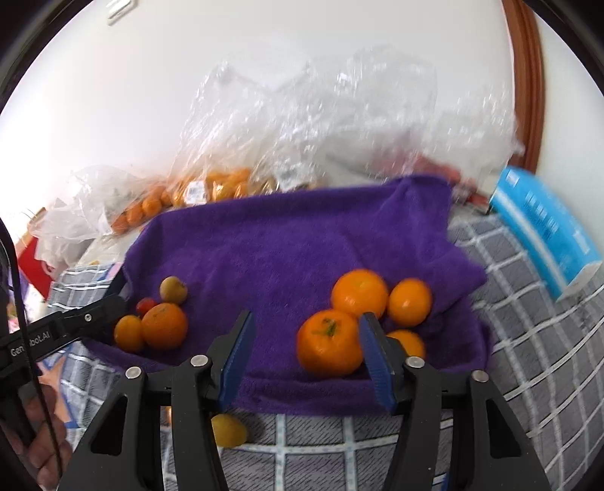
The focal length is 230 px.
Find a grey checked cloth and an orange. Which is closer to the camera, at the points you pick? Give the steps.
Grey checked cloth: pixel (292, 450), depth ≈ 10.5 cm
Orange: pixel (359, 292), depth ≈ 14.9 cm
Depths: 10.5 < 14.9
Answer: grey checked cloth
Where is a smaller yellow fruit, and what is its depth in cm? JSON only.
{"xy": [173, 290], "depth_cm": 18.4}
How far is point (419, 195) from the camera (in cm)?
21.8
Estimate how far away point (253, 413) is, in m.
0.125
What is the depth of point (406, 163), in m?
0.260
